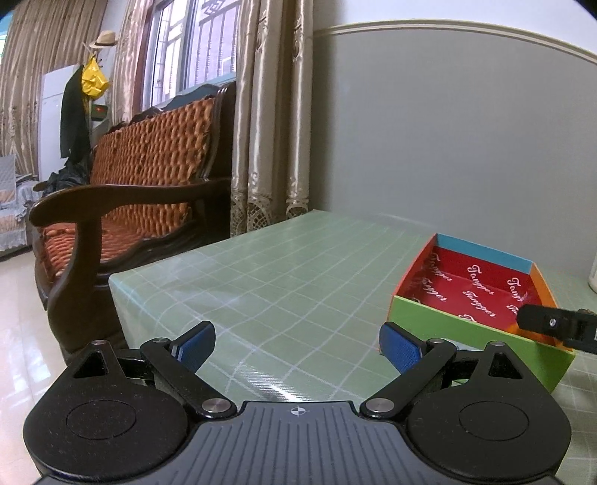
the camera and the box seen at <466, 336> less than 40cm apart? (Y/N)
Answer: Y
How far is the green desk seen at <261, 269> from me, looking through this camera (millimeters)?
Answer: 370mm
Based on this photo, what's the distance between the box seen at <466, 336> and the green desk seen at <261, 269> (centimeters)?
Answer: 26.6cm
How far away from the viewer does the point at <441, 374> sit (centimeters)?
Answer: 7.7cm
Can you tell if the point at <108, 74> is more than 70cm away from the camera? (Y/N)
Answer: Y
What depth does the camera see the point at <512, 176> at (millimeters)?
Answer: 465mm
